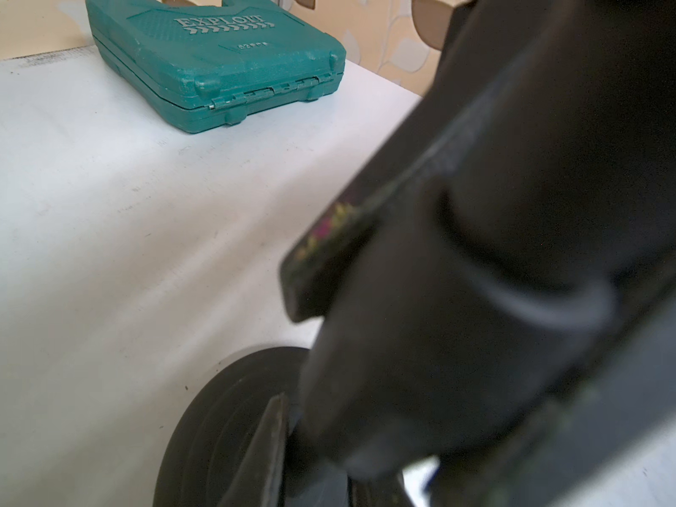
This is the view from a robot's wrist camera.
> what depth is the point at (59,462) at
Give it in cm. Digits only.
11.5
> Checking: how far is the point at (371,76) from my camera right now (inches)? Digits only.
18.8
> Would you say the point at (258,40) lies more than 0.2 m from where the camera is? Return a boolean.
True
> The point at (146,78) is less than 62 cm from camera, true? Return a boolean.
True
